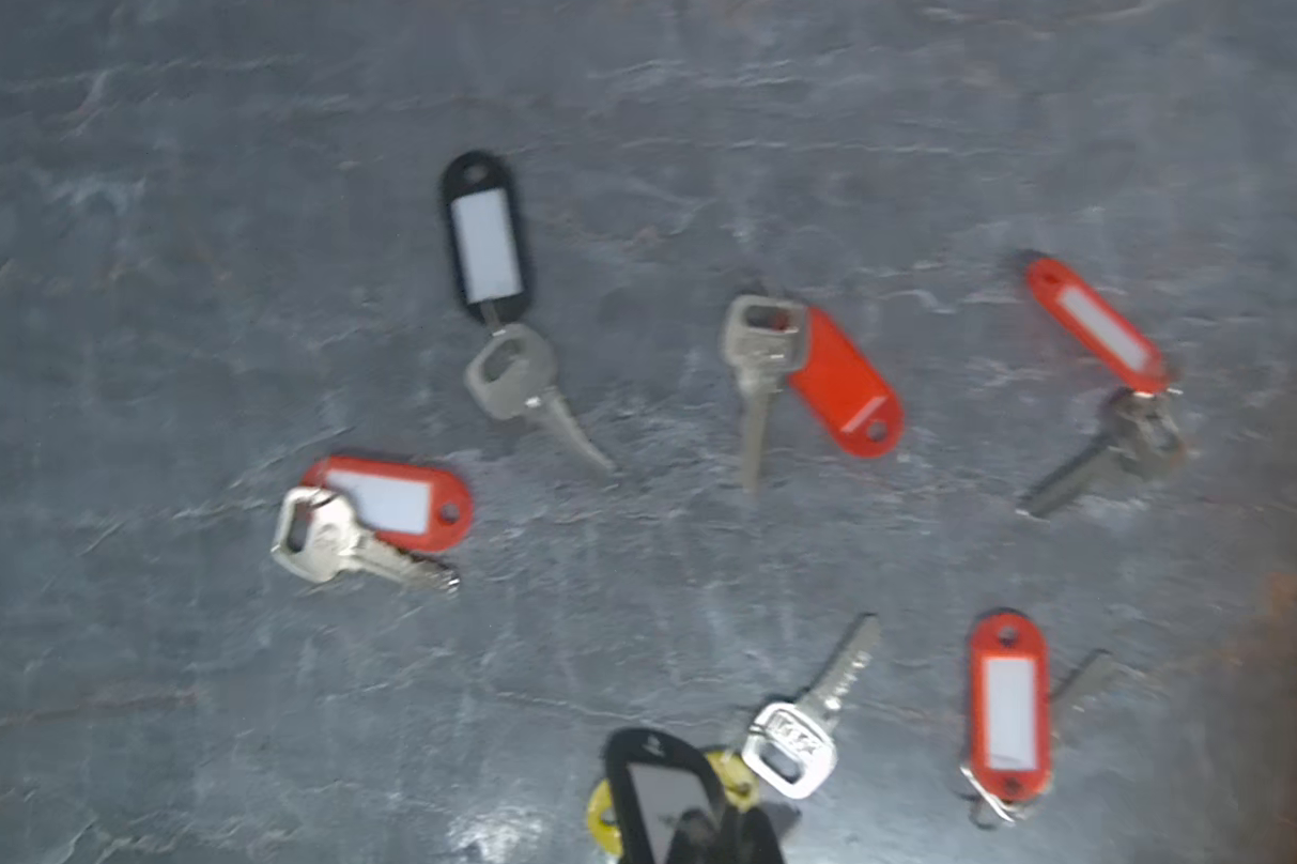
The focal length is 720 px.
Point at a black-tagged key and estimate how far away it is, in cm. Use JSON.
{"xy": [479, 193], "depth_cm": 21.0}
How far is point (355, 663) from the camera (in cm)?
20.6
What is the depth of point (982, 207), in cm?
21.6
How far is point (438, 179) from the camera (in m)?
0.212
